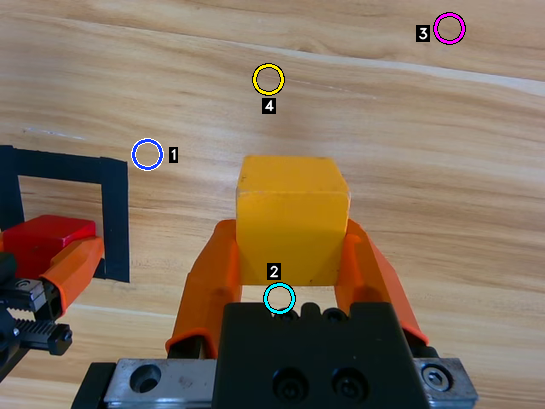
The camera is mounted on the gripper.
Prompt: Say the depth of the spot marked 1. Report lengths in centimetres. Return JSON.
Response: {"estimate_cm": 23.9}

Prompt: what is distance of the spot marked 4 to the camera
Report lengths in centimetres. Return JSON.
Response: {"estimate_cm": 22.0}

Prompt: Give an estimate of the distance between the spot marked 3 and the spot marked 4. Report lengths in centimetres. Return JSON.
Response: {"estimate_cm": 11.8}

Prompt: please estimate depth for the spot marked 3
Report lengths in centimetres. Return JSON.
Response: {"estimate_cm": 20.8}

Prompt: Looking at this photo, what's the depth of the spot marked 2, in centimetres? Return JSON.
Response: {"estimate_cm": 27.9}

